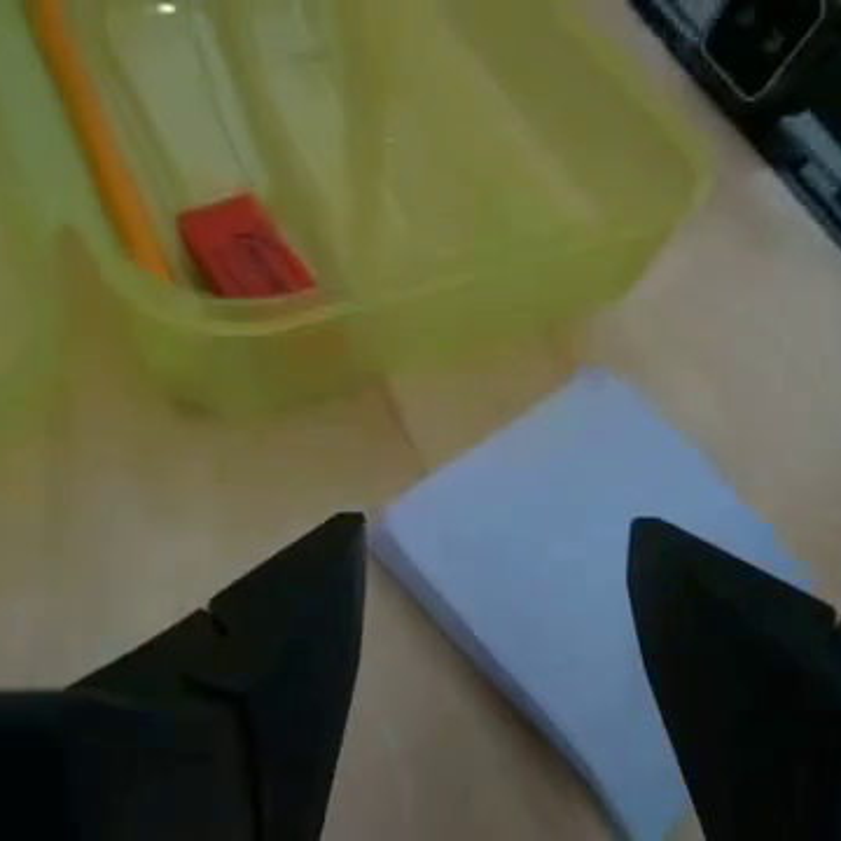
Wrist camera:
Prompt: Which half of the picture (left or right) would you mask so that the red eraser disappears?
Response: Left.

Prompt: Should a hand pushing the red eraser toward the gripper rest on its right side, camera's view?
Response: No.

